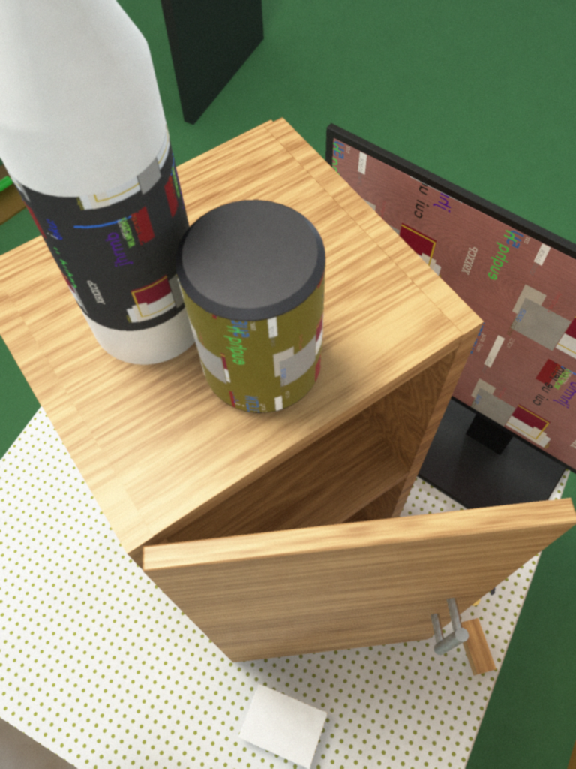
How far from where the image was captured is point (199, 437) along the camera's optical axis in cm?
40.4

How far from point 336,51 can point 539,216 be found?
36.43 inches

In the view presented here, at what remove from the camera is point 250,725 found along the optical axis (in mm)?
764

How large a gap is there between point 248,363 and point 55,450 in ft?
2.290

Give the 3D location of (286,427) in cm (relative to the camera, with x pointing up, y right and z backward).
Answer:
(-2.6, -0.1, -40.5)

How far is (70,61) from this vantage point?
0.820 feet

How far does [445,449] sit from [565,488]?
0.776 metres

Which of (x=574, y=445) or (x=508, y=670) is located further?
(x=508, y=670)

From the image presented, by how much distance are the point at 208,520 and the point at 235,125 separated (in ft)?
5.848

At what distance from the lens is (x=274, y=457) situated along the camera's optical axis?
39.8 cm

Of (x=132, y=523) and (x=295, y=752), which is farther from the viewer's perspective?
(x=295, y=752)

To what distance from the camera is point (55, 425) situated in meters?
0.409

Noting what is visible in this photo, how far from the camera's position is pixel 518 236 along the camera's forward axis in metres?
0.599

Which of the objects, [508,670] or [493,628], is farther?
[508,670]

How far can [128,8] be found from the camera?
2.430 m

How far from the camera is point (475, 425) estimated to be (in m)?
0.917

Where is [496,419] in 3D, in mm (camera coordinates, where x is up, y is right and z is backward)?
(-44, 263, -852)
